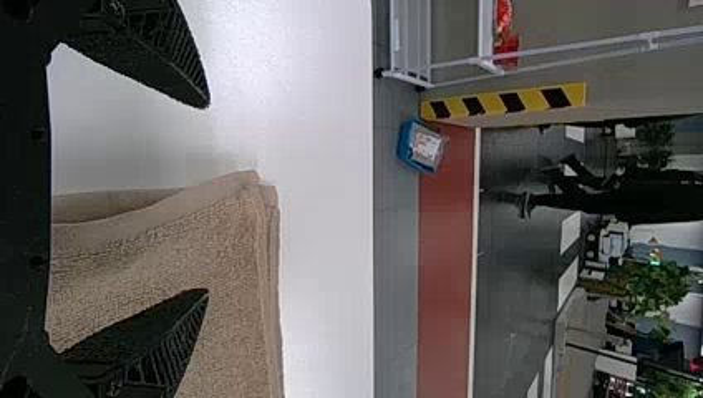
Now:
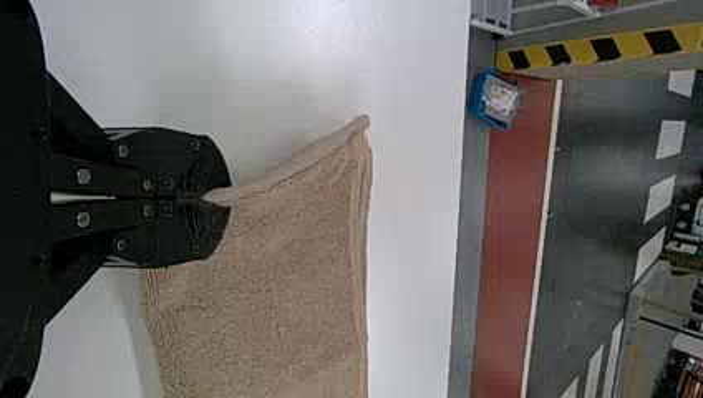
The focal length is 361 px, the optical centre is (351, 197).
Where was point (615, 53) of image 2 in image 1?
[520, 106]
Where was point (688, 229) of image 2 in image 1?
[596, 257]
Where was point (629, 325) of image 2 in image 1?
[557, 353]
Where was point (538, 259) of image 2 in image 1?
[471, 297]
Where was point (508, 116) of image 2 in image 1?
[434, 161]
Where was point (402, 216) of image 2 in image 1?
[306, 284]
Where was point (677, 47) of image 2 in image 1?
[567, 102]
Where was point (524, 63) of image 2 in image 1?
[445, 113]
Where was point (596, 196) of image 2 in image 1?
[518, 232]
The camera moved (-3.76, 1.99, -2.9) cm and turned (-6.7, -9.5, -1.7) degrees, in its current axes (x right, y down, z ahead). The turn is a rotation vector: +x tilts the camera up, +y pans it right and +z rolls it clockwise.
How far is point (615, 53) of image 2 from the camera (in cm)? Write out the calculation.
In image 1: (520, 106)
Lens distortion: small
Without the rotation = (520, 106) rotated by (6.7, 9.5, 1.7) degrees = (613, 54)
Parallax in x = 613 - 615 = -2 px, too small to triangulate
Depth by eye: about 152.8 cm
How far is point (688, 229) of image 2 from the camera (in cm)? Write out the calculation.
In image 1: (596, 257)
Lens distortion: small
Without the rotation = (596, 257) rotated by (6.7, 9.5, 1.7) degrees = (689, 229)
Parallax in x = 689 - 688 = 1 px, too small to triangulate
Depth by eye: about 714.3 cm
